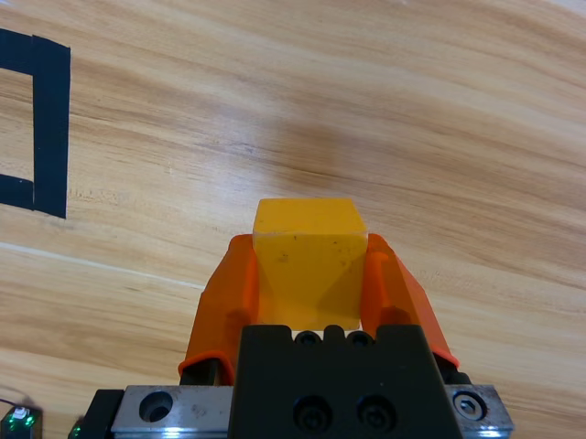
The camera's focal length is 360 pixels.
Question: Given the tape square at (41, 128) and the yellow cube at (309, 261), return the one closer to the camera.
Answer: The yellow cube.

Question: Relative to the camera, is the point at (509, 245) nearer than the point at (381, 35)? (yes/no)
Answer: No.

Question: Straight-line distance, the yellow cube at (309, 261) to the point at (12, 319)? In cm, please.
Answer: 25.3 cm.

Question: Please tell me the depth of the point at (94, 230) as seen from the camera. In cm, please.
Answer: 23.3 cm.

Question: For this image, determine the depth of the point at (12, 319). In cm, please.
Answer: 25.9 cm.

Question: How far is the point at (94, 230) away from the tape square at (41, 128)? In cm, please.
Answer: 6.8 cm.

